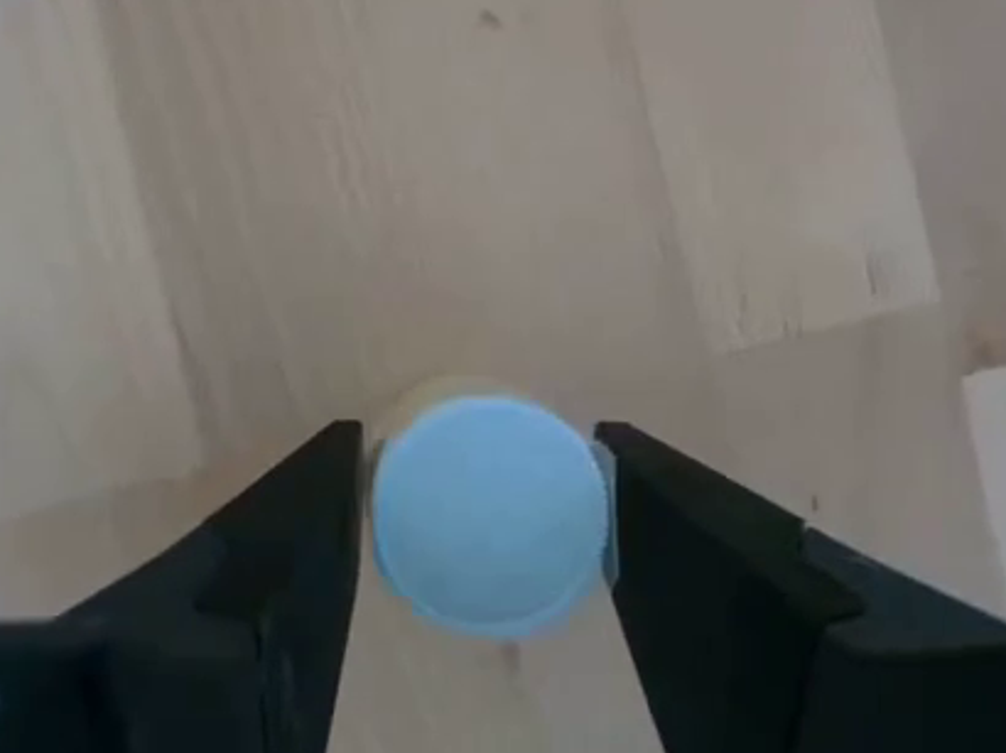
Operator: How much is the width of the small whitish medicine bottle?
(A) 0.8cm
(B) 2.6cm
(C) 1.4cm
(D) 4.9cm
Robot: B
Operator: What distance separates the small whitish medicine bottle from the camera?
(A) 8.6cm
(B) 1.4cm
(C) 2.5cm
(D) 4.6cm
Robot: A
